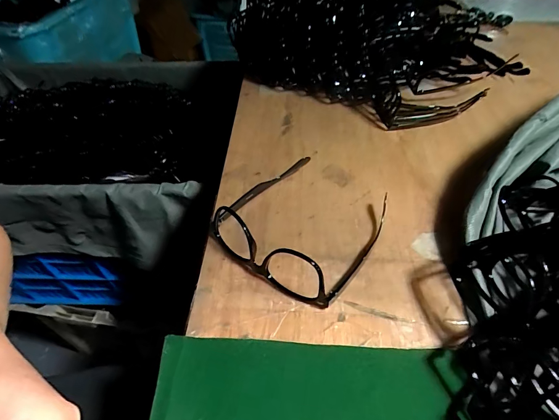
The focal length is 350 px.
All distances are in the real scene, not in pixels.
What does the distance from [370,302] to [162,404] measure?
0.189 meters

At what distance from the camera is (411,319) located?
308mm

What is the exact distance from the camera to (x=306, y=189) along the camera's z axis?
42.6 centimetres

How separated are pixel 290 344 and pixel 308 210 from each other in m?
0.155

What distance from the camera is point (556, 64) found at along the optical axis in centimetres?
62.3

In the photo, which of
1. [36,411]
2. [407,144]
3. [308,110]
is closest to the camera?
[36,411]

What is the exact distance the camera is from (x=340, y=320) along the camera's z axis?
307 mm

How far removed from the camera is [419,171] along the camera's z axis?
0.432 metres

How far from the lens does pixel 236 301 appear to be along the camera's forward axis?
1.047 feet

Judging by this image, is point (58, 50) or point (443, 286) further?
point (58, 50)

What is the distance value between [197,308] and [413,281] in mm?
204

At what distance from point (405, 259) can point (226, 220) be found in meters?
0.189

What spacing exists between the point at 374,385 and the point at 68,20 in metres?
1.278

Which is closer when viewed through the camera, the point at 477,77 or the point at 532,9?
the point at 477,77

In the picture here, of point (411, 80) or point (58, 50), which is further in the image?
point (58, 50)

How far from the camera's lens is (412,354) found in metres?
0.286

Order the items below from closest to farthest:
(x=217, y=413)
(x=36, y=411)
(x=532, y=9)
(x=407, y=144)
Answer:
1. (x=36, y=411)
2. (x=217, y=413)
3. (x=407, y=144)
4. (x=532, y=9)

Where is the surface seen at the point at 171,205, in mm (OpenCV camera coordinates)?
(-169, -6, 545)

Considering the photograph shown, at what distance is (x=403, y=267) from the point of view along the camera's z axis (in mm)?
345

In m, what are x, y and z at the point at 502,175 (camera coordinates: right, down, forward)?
(0.223, -0.034, 0.350)

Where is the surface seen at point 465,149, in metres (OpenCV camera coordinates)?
(0.258, -0.084, 0.484)

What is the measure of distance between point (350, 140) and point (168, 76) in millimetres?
480

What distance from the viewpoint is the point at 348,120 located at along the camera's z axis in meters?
0.516
